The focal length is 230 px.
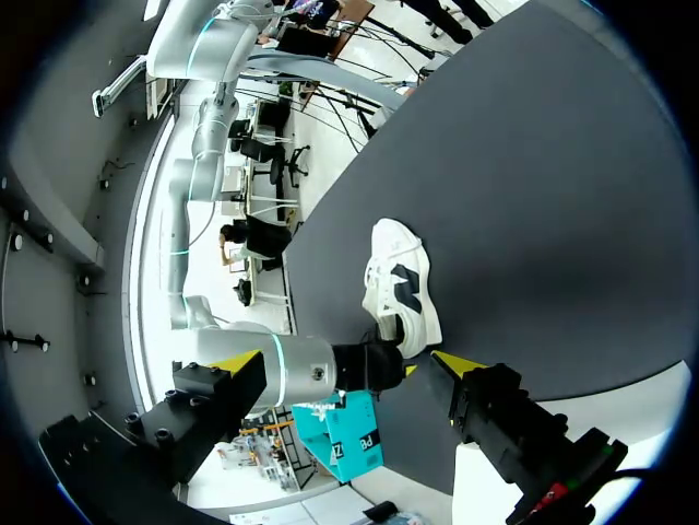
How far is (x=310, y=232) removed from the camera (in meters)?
0.945

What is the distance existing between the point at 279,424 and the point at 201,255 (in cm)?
264.0

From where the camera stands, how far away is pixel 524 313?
0.270 meters

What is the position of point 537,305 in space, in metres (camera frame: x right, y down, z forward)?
(0.282, 0.055, 0.251)

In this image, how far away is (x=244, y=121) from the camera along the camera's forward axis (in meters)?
3.695

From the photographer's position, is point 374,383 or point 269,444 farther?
point 269,444

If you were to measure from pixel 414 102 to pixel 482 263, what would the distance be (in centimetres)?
39.7

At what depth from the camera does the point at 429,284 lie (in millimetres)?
440

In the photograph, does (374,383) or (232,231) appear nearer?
(374,383)

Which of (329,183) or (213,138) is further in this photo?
(329,183)

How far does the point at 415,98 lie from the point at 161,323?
145.98 inches

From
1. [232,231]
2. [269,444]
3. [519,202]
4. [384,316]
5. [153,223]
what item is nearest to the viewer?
[519,202]

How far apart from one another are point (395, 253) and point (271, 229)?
2415mm

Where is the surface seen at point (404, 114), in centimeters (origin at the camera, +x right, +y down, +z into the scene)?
(13.9, -37.2, 45.6)

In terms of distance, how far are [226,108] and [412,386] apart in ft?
3.292

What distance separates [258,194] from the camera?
375.6 cm

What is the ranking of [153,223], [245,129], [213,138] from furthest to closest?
[245,129]
[153,223]
[213,138]

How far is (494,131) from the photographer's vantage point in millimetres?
284

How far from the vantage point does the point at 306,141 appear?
10.067ft

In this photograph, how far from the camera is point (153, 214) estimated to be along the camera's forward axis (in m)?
2.741

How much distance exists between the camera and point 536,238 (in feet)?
0.827

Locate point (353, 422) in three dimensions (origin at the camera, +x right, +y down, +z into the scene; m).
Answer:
(0.018, 0.443, 0.557)

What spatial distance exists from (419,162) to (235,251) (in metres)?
2.499
